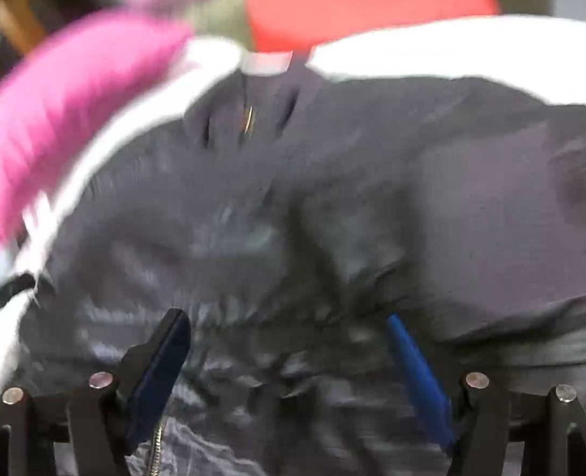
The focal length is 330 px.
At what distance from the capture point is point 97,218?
270mm

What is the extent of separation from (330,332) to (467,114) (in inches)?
6.15

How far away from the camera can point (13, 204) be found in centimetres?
29.8

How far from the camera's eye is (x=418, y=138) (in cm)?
17.9

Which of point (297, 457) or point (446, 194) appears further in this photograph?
point (446, 194)

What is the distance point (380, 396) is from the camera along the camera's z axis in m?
0.125

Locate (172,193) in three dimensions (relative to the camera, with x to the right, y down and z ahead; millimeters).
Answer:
(-95, -34, 249)

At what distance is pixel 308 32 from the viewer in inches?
15.86

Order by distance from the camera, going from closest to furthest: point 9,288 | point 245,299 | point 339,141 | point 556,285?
point 556,285, point 245,299, point 339,141, point 9,288

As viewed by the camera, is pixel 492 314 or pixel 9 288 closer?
pixel 492 314

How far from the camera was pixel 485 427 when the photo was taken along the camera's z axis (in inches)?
2.15

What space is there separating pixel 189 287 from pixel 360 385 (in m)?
0.111

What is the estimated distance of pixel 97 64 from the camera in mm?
269

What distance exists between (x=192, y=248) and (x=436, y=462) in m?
0.183

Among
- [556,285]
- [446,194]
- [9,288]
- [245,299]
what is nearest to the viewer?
[556,285]

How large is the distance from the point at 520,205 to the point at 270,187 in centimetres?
14.8

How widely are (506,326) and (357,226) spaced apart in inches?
3.44

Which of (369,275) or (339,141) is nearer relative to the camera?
(369,275)

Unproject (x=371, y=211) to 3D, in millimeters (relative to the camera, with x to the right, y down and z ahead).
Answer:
(39, -13, 164)

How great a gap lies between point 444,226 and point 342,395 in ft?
0.286

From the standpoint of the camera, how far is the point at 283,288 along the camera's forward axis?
0.165 meters

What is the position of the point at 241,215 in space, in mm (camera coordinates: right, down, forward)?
(-33, -14, 208)

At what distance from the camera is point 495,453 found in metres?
0.047
